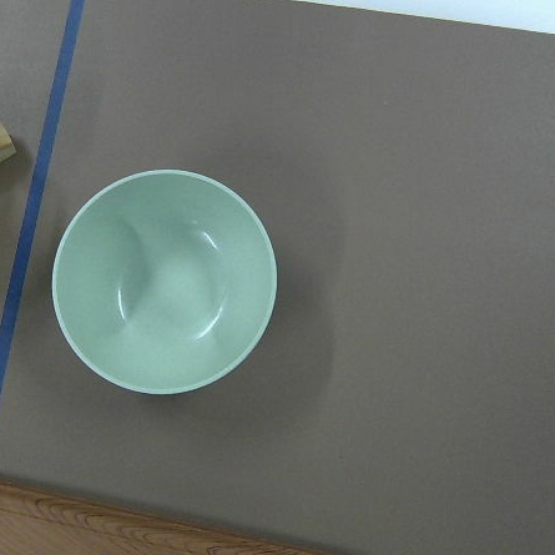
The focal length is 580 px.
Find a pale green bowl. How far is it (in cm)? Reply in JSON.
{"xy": [164, 275], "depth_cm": 39.4}
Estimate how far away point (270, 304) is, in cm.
34.0
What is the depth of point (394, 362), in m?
0.389
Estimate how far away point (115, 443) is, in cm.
38.5
